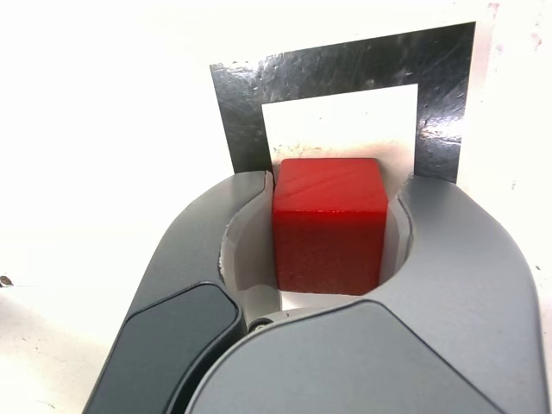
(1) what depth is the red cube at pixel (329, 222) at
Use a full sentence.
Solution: The red cube at pixel (329, 222) lies at roughly 11.1 cm from the camera.
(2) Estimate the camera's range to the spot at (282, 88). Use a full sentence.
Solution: The spot at (282, 88) has a depth from the camera of 13.4 cm.
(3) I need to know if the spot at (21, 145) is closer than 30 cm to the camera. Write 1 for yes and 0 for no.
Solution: 1
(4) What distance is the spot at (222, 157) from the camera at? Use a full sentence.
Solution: Seen from the camera, the spot at (222, 157) lies at a depth of 15.2 cm.
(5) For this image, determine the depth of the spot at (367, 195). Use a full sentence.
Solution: The spot at (367, 195) has a depth from the camera of 11.6 cm.
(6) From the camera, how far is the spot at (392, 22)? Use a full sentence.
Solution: From the viewpoint of this photo, the spot at (392, 22) is 11.8 cm away.
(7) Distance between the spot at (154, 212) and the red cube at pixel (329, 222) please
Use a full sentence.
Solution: The distance separating the spot at (154, 212) and the red cube at pixel (329, 222) is roughly 9.9 cm.
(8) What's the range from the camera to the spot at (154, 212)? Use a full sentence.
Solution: The range from the camera to the spot at (154, 212) is 17.1 cm.
